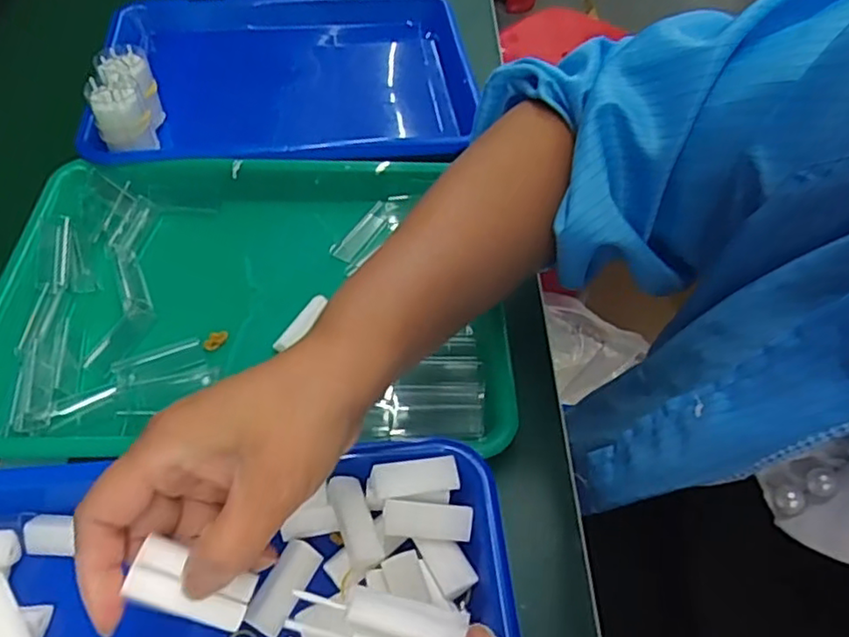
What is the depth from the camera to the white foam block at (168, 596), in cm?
23.9
